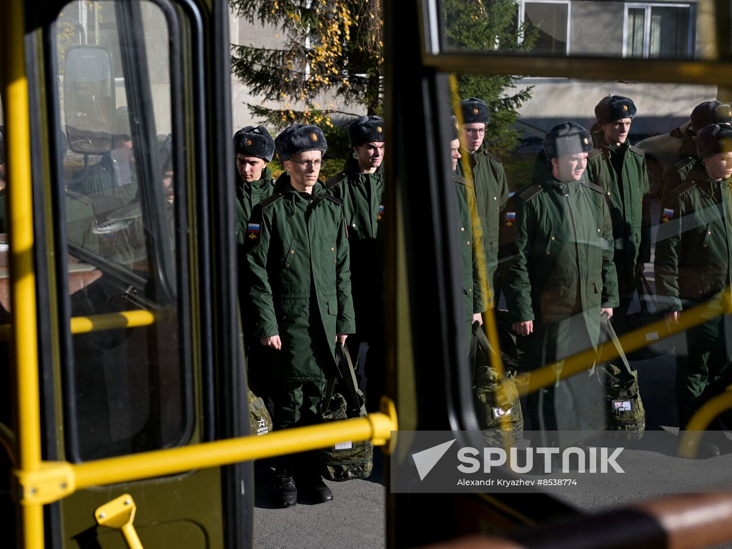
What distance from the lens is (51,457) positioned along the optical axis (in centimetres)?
155

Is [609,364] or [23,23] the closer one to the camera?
[23,23]

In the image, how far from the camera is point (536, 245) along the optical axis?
3285 millimetres

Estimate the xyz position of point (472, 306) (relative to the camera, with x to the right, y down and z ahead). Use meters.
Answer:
(0.26, 0.08, 2.10)

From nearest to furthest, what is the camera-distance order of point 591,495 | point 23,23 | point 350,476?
point 23,23 < point 591,495 < point 350,476

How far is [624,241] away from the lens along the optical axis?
3502 millimetres

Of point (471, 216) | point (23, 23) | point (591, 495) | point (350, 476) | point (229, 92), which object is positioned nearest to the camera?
point (23, 23)

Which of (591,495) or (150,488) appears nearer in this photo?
(150,488)

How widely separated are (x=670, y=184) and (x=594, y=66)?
2.67 m

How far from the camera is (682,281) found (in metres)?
3.58

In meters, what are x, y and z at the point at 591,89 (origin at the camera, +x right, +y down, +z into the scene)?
(0.61, -0.50, 2.29)

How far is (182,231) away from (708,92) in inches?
43.4

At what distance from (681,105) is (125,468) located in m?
1.36

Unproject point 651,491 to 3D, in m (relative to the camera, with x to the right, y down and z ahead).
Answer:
(0.90, 0.68, 2.68)

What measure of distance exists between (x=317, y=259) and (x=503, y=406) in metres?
1.61

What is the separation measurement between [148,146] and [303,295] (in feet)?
6.45

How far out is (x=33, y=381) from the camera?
1.48m

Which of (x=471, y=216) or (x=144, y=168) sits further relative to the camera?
(x=471, y=216)

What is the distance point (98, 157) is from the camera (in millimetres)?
1966

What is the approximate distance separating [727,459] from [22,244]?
2973 millimetres

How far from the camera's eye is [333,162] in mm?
10639

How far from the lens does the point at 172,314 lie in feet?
6.18

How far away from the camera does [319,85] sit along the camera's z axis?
1081 cm
